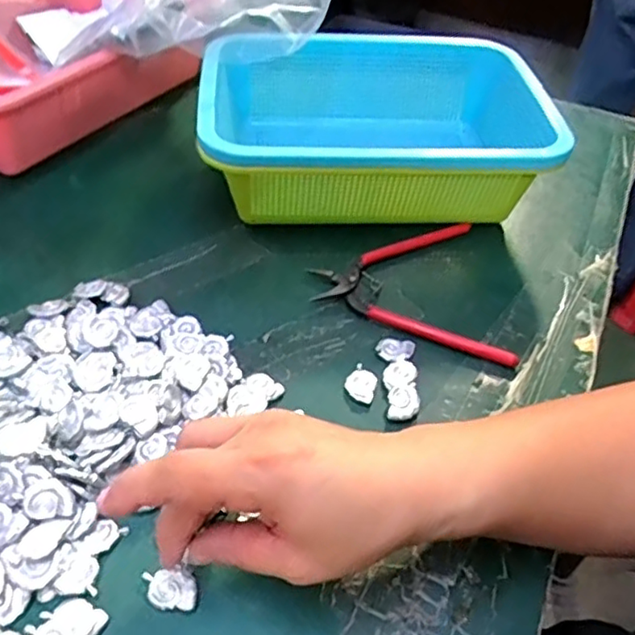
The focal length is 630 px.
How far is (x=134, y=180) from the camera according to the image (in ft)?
1.732

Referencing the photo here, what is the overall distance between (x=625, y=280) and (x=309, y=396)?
1428 millimetres

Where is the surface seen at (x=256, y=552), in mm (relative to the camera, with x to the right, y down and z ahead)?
(-25, 98, 264)

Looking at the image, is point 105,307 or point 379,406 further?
point 105,307

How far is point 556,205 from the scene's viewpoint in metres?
0.543

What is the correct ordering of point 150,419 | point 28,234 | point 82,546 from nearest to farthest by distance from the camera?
point 82,546
point 150,419
point 28,234

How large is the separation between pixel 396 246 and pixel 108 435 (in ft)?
0.826

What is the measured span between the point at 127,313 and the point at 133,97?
0.856ft

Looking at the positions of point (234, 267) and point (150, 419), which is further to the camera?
point (234, 267)

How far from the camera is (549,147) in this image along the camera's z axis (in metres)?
0.440

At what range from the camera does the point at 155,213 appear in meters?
0.500

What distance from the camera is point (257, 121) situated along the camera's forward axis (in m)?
0.562

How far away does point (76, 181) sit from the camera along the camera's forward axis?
1.707ft

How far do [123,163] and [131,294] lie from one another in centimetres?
16.4

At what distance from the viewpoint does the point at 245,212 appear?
18.83 inches

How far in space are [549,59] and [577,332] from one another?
1.872 meters

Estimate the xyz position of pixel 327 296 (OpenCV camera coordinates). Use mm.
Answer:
(7, -15, 438)

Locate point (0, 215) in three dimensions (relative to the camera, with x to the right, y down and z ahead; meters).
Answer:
(-0.244, -0.078, 0.487)

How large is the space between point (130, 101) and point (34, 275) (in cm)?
21.8

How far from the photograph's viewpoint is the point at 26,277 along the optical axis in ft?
1.439

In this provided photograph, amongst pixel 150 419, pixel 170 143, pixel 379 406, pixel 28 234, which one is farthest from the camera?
pixel 170 143

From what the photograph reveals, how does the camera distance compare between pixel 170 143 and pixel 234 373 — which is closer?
pixel 234 373

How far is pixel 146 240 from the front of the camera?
47.7 centimetres
